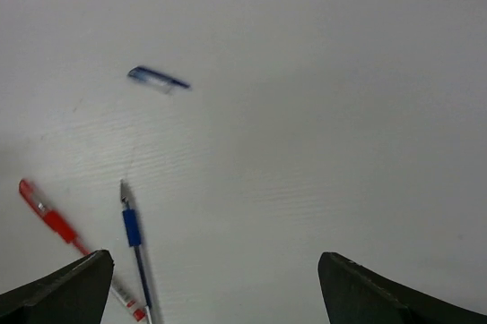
Question: Which would a vertical shutter slit moving right-to-left across the frame expose last, the red pen seen at column 30, row 192 or the blue pen seen at column 129, row 215?
Answer: The red pen.

Question: Would cropping away the left half of the photo leave the blue pen seen at column 129, row 215 in it?
Answer: No.

